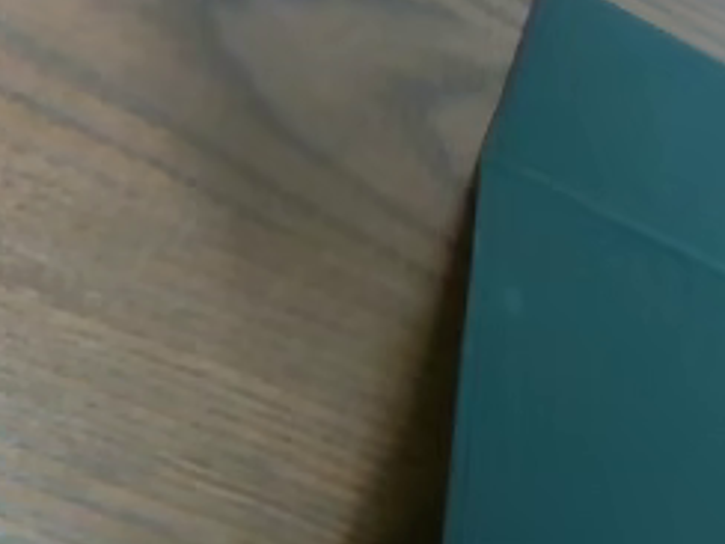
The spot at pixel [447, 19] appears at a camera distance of 36.5 centimeters.
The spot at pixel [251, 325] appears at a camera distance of 32.1 centimeters.
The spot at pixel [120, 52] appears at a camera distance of 31.9 centimeters.
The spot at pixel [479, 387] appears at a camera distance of 29.2 centimeters.
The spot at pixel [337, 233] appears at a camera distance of 33.7 centimeters.
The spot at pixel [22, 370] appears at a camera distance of 29.2 centimeters.
